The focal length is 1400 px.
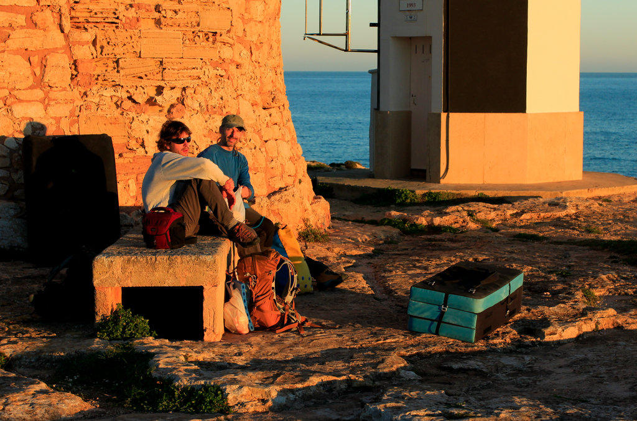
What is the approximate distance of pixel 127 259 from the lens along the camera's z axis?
10.4m

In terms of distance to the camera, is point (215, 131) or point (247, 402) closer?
point (247, 402)

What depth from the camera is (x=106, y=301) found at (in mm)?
10531

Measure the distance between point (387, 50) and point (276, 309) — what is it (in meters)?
18.8

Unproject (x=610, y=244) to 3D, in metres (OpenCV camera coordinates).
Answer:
(3.87, 0.45, 18.48)

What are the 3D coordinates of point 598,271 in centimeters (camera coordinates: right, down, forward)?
(315, 69, 1572)

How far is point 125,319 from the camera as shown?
10.5 meters

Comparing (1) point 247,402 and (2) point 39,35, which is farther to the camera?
(2) point 39,35

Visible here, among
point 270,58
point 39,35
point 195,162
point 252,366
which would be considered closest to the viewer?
point 252,366

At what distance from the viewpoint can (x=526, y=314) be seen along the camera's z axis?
12.7 meters

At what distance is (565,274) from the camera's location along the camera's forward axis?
613 inches

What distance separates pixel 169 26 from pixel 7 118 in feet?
7.17

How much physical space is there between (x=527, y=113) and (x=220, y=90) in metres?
12.4

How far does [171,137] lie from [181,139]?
0.09 metres

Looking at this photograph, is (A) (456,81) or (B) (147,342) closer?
(B) (147,342)

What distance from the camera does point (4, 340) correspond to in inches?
396

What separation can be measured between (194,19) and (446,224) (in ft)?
24.5

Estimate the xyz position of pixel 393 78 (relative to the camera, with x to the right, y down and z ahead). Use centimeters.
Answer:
(163, -285, 3027)

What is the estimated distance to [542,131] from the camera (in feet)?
92.6

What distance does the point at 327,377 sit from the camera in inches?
355

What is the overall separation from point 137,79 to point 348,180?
15.2 m

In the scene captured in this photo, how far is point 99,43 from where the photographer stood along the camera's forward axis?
15.2 metres

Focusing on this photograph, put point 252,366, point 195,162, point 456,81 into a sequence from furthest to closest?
point 456,81, point 195,162, point 252,366
